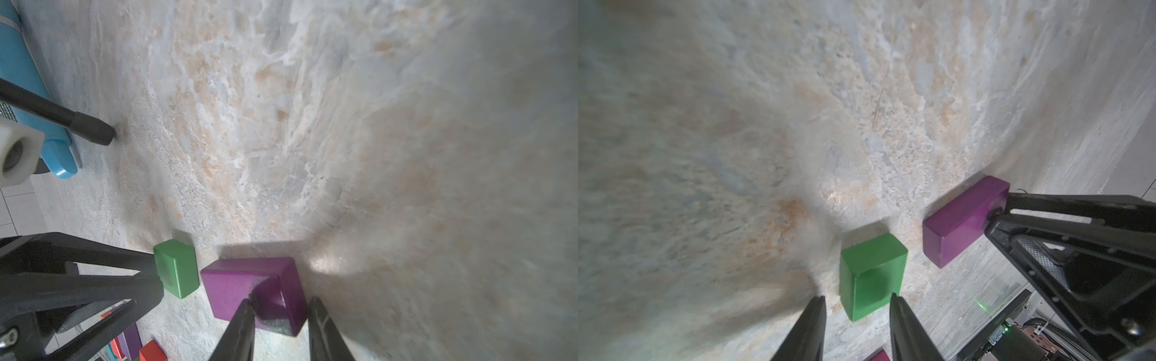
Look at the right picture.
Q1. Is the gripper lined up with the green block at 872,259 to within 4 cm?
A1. Yes

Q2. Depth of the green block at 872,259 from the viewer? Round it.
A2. 9 cm

